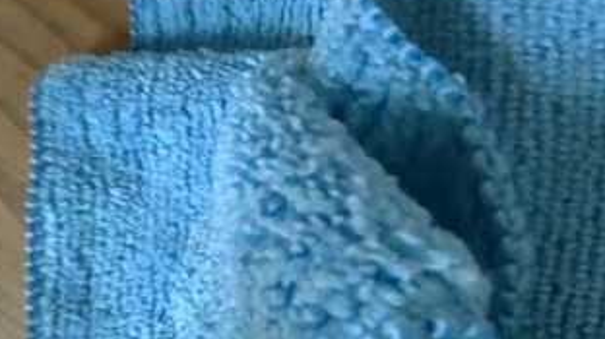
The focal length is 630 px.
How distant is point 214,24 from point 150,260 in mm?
54

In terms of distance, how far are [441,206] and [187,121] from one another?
0.06 m

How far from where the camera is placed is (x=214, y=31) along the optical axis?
141 millimetres

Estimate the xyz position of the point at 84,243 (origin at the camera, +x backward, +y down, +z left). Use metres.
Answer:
(-0.138, 0.017, 0.049)

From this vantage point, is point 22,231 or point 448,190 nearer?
point 448,190

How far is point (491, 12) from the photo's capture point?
120mm

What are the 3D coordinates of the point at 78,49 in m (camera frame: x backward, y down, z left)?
(-0.152, -0.029, 0.055)

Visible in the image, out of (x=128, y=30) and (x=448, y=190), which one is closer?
(x=448, y=190)

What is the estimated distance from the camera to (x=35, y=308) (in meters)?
0.14

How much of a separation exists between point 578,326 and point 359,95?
0.188 feet

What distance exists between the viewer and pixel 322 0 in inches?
5.35

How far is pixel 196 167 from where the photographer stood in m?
0.13

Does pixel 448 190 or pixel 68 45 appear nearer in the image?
pixel 448 190

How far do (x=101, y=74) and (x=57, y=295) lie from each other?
0.05 m

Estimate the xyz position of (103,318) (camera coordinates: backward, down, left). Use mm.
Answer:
(-137, 34, 45)

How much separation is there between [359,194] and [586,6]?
62 mm

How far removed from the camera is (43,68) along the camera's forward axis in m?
0.15

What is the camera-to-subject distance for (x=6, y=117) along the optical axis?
0.511 feet

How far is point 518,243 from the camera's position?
0.11m

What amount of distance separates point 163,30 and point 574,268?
98mm

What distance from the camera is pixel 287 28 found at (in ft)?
0.45
